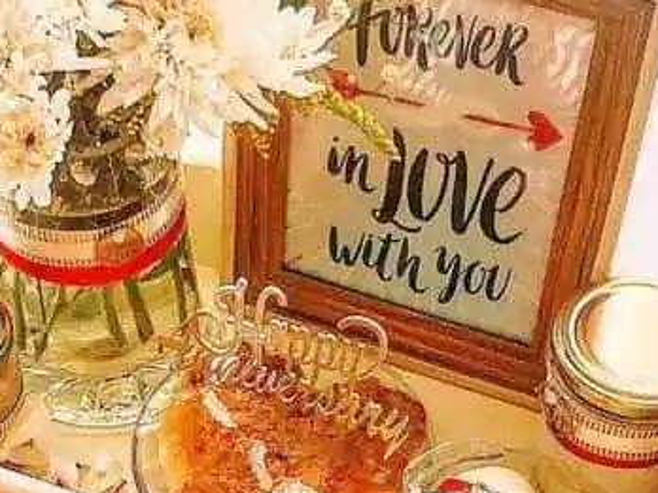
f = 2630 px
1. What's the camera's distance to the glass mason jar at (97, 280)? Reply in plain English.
The z-distance from the camera to the glass mason jar at (97, 280) is 103.1 centimeters.
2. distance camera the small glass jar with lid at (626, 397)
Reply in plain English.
The small glass jar with lid at (626, 397) sits 99.2 centimeters from the camera.
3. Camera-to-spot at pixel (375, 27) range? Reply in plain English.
The range from the camera to the spot at pixel (375, 27) is 99.0 centimeters.
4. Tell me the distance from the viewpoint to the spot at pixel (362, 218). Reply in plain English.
From the viewpoint of this photo, the spot at pixel (362, 218) is 106.9 centimeters away.
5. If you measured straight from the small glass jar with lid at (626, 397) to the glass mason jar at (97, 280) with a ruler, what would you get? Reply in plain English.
As the crow flies, the small glass jar with lid at (626, 397) to the glass mason jar at (97, 280) is 21.2 centimeters.
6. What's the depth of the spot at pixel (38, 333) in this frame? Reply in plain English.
In this image, the depth of the spot at pixel (38, 333) is roughly 110.5 centimeters.
